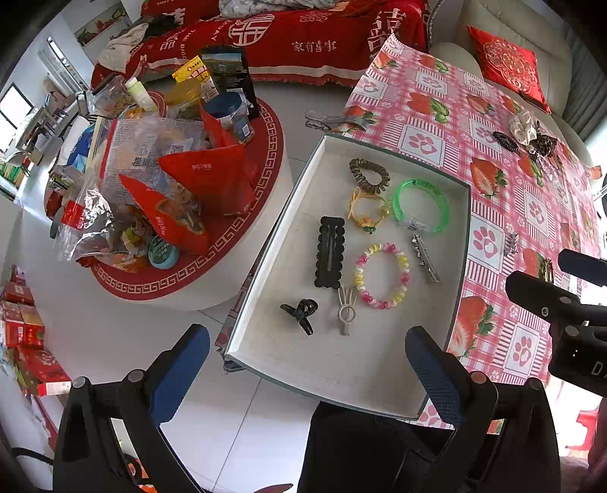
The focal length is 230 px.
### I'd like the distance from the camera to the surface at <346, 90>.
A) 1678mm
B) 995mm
B)

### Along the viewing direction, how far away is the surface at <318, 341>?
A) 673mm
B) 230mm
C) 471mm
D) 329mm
B)

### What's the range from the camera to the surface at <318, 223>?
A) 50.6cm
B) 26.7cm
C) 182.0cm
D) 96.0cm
B)

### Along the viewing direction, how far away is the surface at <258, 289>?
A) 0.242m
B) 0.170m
A)

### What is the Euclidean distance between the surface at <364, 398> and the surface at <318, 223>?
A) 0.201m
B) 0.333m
A)

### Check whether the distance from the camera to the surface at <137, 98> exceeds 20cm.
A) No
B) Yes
B)

